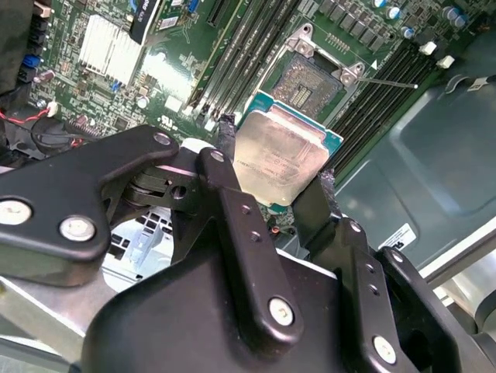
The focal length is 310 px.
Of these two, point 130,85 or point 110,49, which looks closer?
point 110,49

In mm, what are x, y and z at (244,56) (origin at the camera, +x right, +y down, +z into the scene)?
(-2, -107, 257)

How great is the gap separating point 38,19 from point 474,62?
1.136ft

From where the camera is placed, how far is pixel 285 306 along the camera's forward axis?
6.3cm

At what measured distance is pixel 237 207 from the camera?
0.08 meters

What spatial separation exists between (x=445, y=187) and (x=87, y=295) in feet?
0.74

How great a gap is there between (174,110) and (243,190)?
0.17 metres

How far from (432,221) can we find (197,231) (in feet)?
0.58

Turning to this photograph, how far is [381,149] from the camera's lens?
0.950ft

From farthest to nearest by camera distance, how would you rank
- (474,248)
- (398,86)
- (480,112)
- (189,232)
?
(398,86)
(480,112)
(474,248)
(189,232)

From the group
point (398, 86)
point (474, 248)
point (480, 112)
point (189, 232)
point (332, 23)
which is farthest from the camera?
point (398, 86)

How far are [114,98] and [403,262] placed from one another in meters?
0.27

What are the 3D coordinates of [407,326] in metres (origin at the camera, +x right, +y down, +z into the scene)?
(0.050, 0.044, 0.095)

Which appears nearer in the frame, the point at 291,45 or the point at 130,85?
the point at 291,45

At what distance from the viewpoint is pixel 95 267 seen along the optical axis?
60 millimetres

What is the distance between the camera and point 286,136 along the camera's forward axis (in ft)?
0.45

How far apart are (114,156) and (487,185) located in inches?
8.08

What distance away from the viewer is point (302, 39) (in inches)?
9.76

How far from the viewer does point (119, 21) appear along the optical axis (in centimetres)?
24.8

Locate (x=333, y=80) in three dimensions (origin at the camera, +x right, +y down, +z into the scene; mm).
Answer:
(74, -90, 265)

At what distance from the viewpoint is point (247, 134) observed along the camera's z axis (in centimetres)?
13.6

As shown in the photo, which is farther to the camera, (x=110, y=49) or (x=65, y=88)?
(x=65, y=88)

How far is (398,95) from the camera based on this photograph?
0.887ft
